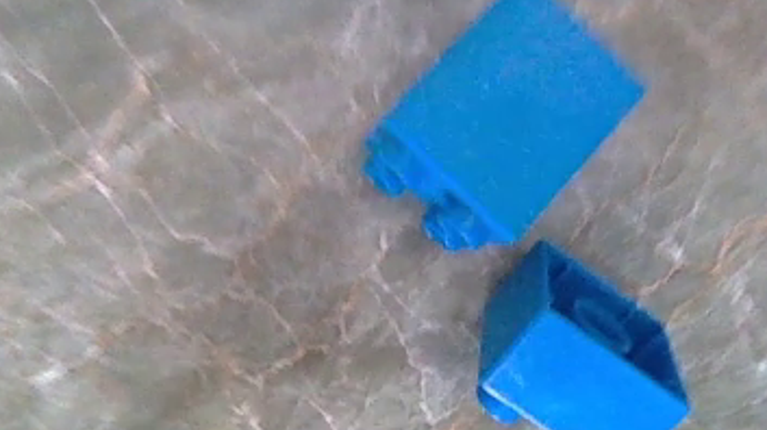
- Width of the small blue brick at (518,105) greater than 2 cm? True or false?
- true
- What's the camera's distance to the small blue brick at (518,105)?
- roughly 15.0 cm
